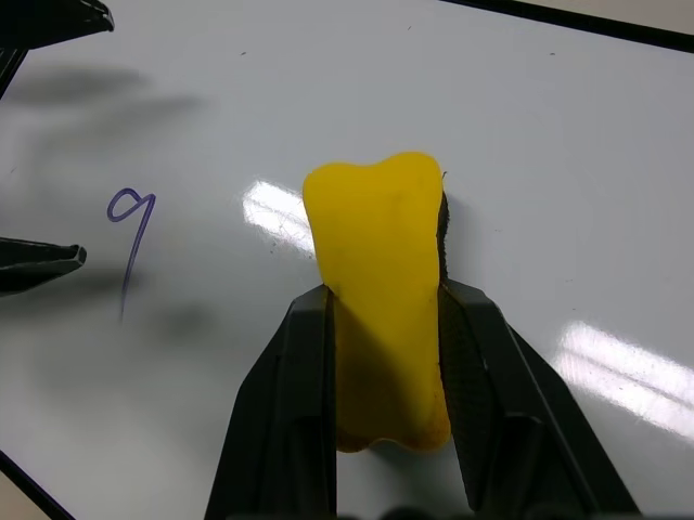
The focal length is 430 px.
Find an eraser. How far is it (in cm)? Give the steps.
Position in the image: (374, 282)
Endpoints: (371, 165), (381, 438)
Size in the image = sqrt((381 - 371)**2 + (438 - 165)**2) = 273 px
True size ~ 6.4 cm
Depth = focal length * true size / size in the image = 430 * 6.4 / 273 = 10.1 cm
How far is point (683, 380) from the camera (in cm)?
10.2
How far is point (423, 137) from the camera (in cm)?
13.7
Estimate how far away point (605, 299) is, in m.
0.11
